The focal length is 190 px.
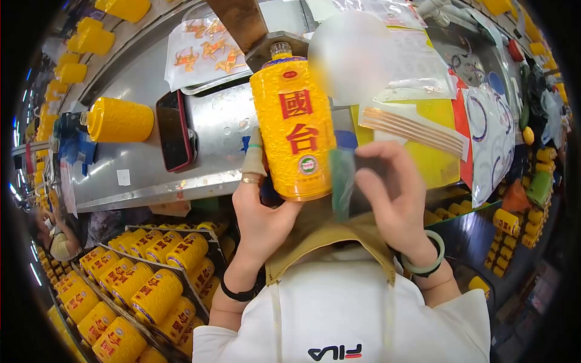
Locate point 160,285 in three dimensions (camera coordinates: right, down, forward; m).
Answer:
(-0.327, 0.265, 0.299)

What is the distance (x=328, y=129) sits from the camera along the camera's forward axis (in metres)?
0.20

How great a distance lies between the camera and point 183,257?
0.43 metres

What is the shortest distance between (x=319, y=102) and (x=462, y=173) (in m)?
0.37

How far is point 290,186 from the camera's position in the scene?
20.5cm

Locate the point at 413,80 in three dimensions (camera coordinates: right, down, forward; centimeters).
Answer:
(22.7, -18.4, 27.4)

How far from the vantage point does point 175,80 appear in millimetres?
290

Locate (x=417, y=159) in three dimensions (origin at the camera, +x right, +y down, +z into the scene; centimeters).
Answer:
(22.5, -2.9, 29.3)

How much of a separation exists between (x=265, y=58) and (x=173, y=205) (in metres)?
0.66

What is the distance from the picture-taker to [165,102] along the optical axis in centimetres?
30.4

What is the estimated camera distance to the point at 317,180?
199mm

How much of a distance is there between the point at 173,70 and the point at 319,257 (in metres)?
0.47

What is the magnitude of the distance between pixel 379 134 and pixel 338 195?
158mm

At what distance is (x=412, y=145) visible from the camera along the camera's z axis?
0.949ft

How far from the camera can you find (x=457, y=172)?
29.0 cm

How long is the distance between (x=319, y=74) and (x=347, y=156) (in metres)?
0.19

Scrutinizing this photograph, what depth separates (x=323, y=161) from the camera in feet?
0.64

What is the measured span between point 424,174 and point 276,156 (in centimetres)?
28.6
